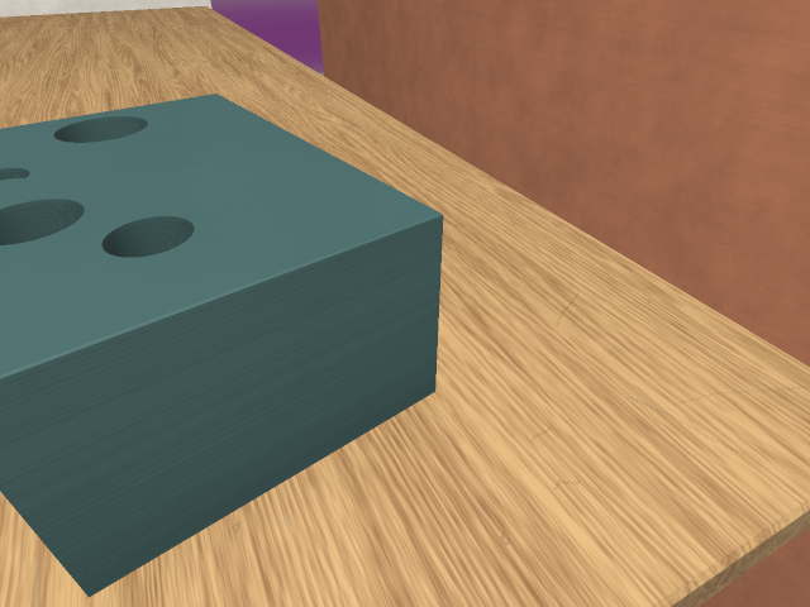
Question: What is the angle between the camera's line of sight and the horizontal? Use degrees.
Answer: about 36 degrees

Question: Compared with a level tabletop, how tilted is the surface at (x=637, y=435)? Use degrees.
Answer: about 0 degrees

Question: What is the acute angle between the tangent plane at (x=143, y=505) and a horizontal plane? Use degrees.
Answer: about 90 degrees

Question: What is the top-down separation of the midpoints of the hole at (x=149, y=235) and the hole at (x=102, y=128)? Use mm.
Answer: about 111 mm

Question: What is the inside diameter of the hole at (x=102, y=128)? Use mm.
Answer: about 36 mm

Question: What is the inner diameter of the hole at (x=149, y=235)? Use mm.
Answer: about 23 mm

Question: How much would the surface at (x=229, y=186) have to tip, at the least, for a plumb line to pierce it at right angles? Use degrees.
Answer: about 0 degrees

